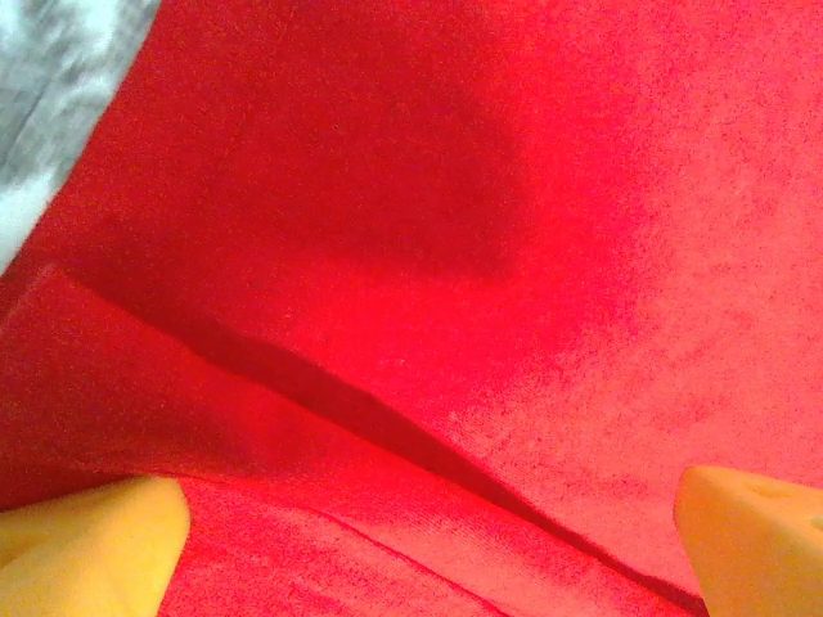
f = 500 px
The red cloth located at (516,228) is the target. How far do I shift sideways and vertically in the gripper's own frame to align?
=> Shift 2.2cm to the right and 3.7cm up.
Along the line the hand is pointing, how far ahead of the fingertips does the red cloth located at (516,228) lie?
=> About 4.6cm along the axis.
